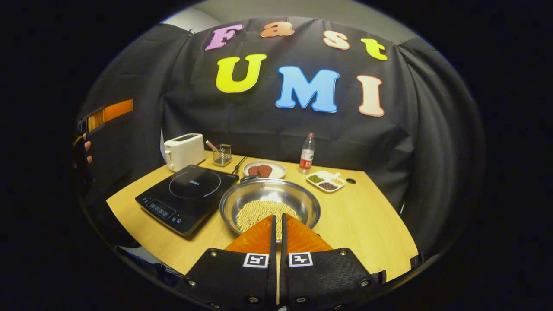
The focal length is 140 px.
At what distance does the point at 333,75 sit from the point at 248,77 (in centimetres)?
48.5

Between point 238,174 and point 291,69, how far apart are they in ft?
2.293

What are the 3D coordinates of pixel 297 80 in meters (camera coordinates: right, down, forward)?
(0.109, -0.492, 0.642)

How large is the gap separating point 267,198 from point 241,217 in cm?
11.8

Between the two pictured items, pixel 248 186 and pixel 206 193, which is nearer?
pixel 206 193

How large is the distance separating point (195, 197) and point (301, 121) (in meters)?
0.640

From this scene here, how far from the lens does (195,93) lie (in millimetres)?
733

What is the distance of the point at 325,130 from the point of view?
70.9cm

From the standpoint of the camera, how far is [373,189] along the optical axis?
21.03 inches

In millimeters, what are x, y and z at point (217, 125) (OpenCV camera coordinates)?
(-385, -243, 805)

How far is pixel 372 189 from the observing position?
1.740 ft

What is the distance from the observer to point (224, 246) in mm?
243

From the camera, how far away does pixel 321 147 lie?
2.444 feet

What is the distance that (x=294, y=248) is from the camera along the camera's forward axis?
7.8 centimetres

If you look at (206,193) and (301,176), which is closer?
(206,193)

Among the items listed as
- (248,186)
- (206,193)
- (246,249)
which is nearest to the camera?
(246,249)

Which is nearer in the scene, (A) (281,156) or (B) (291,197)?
(B) (291,197)

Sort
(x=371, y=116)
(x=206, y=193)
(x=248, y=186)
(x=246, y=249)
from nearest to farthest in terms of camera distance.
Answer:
(x=246, y=249)
(x=206, y=193)
(x=248, y=186)
(x=371, y=116)

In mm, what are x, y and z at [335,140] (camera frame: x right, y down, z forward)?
(323, -118, 713)

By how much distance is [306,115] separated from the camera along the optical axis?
2.309ft

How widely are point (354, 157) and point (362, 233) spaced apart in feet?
1.736

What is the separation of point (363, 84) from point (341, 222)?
0.798 meters

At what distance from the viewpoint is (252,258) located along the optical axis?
0.061m
